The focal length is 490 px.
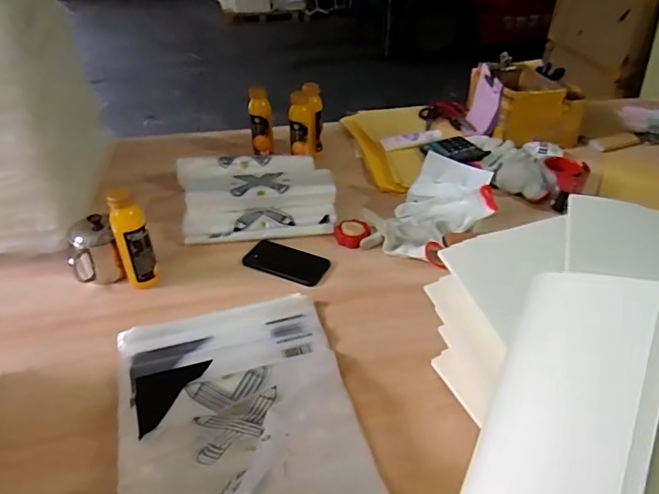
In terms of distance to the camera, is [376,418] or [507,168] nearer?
[376,418]

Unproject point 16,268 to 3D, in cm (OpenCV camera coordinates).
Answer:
(-51.7, 3.6, 81.5)

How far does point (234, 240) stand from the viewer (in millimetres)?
915

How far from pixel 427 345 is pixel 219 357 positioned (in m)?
0.300

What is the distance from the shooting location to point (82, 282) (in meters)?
0.807

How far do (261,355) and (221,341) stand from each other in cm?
6.5

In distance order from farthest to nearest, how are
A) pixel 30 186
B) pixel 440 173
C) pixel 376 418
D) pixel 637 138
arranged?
1. pixel 637 138
2. pixel 440 173
3. pixel 30 186
4. pixel 376 418

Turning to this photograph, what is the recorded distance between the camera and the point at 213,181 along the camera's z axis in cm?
94.7

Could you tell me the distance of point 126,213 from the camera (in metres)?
0.751

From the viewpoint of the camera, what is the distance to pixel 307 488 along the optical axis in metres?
0.529

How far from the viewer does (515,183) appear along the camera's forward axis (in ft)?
3.364

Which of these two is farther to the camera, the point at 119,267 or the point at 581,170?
the point at 581,170

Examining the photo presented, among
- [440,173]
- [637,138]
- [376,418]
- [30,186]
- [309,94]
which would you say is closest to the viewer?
[376,418]

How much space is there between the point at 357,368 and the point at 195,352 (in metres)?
0.231

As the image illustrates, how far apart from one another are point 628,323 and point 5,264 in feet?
2.907

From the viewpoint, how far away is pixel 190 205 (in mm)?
908

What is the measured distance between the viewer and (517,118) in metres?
1.154

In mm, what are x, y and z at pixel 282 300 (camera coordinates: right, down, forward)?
(-75, 86, 789)

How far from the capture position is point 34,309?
749 mm

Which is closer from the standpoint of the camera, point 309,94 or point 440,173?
point 440,173

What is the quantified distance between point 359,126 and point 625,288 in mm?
1019

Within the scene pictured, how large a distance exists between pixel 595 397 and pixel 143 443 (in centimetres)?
49.9

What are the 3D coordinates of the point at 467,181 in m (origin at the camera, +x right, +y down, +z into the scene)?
(0.262, -0.125, 0.936)
